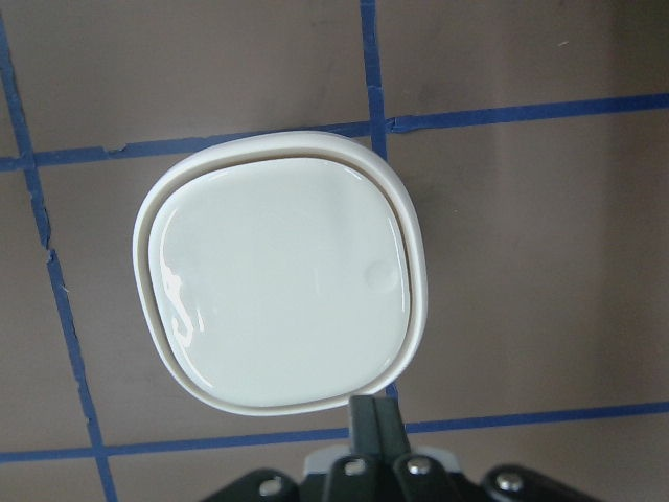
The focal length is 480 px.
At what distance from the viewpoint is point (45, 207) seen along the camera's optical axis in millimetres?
341

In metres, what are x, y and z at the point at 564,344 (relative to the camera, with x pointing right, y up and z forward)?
(0.173, -0.075, 0.373)

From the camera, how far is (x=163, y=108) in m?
0.324

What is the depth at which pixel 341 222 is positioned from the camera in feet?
0.679

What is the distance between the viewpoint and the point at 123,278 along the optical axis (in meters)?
0.357

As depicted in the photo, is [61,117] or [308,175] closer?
[308,175]

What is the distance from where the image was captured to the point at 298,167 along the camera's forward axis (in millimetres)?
200

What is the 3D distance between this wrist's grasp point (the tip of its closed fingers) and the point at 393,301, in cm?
6.9

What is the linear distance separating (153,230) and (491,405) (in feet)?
0.992

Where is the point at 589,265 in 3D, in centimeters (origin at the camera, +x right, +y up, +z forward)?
(18.3, -1.3, 35.6)

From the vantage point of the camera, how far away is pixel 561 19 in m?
0.310

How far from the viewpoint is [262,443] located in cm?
39.8

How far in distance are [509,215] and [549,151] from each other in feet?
0.168

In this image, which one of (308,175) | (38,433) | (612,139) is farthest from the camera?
(38,433)

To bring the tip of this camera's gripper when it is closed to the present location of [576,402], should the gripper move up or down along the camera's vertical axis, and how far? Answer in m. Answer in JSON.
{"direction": "down", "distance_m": 0.064}

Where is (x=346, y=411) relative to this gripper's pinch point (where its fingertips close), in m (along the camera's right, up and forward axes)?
(-0.006, -0.072, 0.231)

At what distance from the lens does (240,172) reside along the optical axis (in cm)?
20.0

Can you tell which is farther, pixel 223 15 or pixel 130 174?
pixel 130 174

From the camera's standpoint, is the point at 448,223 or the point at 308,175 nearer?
the point at 308,175

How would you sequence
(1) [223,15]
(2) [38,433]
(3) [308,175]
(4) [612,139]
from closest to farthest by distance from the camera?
1. (3) [308,175]
2. (1) [223,15]
3. (4) [612,139]
4. (2) [38,433]

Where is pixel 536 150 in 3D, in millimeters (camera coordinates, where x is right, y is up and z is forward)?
(135, 67, 333)

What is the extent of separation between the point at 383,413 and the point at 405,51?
0.248 metres

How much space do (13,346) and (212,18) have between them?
288 mm

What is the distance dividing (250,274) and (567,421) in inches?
12.42

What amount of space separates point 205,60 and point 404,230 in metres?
0.195

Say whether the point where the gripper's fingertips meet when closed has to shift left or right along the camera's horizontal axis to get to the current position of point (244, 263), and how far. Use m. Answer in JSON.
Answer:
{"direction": "left", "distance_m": 0.053}

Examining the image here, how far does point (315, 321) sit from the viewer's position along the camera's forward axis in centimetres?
22.0
